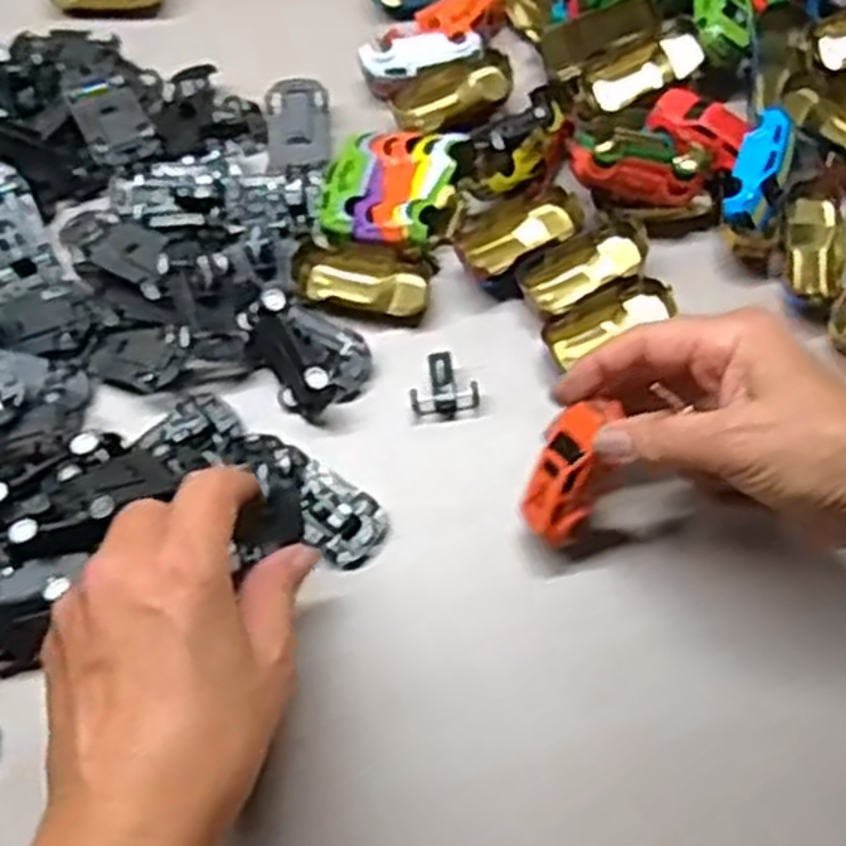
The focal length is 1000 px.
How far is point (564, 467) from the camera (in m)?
0.40
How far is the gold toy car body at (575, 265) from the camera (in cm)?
48.4
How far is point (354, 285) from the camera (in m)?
0.47
